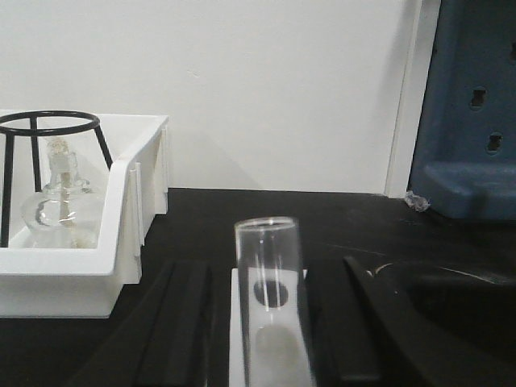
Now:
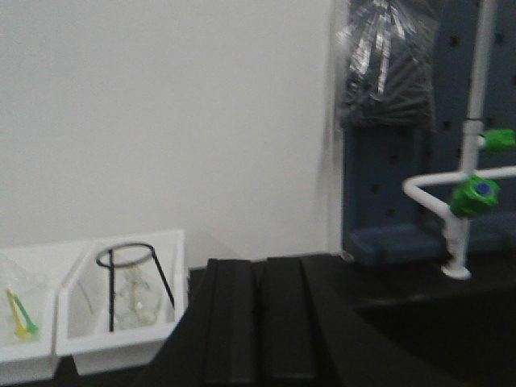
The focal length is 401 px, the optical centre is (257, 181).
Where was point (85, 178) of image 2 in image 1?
[30, 17]
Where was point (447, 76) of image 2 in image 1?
out of view
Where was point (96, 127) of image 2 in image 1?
out of view
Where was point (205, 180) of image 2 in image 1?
[211, 48]
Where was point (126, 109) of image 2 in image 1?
out of view
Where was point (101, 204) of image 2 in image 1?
[53, 63]
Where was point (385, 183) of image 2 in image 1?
[495, 90]
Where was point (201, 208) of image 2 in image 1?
[201, 93]
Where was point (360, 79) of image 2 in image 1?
out of view
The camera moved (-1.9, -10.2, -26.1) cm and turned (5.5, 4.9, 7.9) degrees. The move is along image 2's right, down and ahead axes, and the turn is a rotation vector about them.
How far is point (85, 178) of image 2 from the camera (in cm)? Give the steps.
Same point in image 1: (30, 17)
Lens distortion: small
With the camera's turn undone = (30, 17) rotated by (-5.5, -4.9, -7.9) degrees = (-28, 88)
Disparity in x = -28 - 85 = -113 px
Pixels from centre = -28 - 257 = -285 px
Depth = (focal length * move right - pixels from centre * move ahead) / disparity = (401 * (-1.9) - (-285) * (-26.1)) / (-113) = (-761.9 - 7438.5) / (-113) = -8200.4 / (-113) = 72.6 cm
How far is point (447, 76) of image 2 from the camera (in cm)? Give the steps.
Same point in image 1: out of view, so can't triangulate
Depth by eye ~ 74.7 cm
